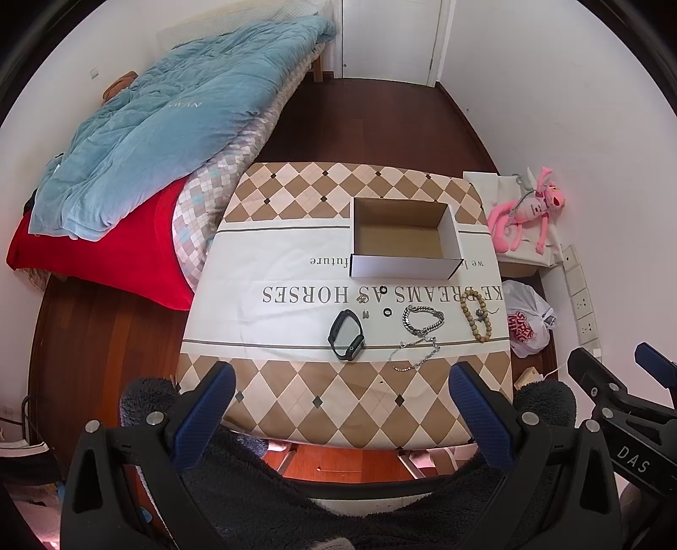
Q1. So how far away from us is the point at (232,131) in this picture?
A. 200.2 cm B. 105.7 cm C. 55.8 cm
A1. C

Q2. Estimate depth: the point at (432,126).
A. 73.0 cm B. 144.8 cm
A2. B

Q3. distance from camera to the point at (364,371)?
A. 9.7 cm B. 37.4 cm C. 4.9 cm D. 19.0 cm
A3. B

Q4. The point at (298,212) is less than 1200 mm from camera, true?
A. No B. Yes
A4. B

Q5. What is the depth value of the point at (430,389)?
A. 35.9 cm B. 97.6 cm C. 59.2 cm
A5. A

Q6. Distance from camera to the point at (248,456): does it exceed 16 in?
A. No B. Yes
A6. A

